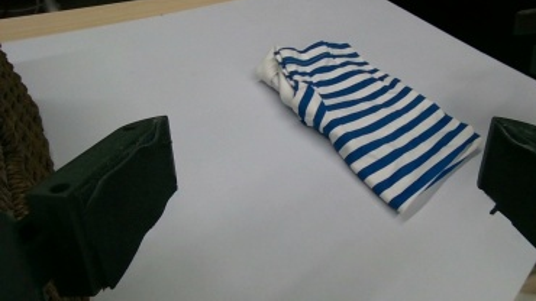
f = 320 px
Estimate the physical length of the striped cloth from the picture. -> ~206 millimetres
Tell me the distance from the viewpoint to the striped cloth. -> ~328 millimetres
